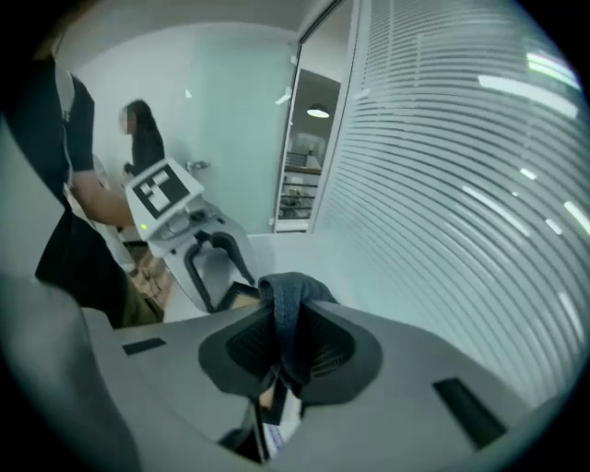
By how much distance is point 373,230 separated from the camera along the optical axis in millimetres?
397

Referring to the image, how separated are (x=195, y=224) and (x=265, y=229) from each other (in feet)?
4.919

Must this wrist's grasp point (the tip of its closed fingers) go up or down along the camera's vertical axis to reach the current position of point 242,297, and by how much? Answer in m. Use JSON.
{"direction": "down", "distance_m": 0.037}

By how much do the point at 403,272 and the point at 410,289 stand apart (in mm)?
47

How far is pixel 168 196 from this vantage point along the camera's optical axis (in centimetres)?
12.2

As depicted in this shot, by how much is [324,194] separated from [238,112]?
1.110 metres

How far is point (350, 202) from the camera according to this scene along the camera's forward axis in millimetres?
476

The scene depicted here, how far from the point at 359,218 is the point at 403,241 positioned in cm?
16.8

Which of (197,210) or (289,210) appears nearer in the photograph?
(197,210)

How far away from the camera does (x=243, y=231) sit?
195 mm

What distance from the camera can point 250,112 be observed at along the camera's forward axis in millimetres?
950

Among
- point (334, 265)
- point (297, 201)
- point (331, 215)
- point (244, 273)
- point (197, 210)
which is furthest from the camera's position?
point (297, 201)

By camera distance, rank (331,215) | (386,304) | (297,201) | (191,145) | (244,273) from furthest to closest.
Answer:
(297,201) > (191,145) > (331,215) > (386,304) > (244,273)

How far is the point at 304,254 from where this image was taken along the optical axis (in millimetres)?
297

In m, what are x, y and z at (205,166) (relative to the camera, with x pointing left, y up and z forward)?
(0.814, 0.598, 1.050)

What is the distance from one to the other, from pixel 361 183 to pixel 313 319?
452 millimetres

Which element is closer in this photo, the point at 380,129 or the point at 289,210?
the point at 380,129

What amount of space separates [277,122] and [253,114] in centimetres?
23.3

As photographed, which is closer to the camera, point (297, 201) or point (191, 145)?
point (191, 145)

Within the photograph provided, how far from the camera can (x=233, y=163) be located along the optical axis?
45.20 inches

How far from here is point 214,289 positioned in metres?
0.187

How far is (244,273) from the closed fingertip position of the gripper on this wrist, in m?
0.101

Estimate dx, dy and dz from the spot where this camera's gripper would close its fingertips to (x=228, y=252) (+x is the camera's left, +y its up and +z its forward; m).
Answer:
(0.108, 0.020, 0.116)

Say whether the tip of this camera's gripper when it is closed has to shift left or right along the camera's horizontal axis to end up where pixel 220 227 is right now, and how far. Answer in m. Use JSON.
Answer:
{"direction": "left", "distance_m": 0.098}

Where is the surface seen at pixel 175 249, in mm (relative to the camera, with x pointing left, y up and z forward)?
(151, -21, 143)

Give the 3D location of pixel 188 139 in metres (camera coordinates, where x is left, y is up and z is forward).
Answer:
(0.935, 0.815, 0.896)

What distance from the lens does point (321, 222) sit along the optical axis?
2.113 feet
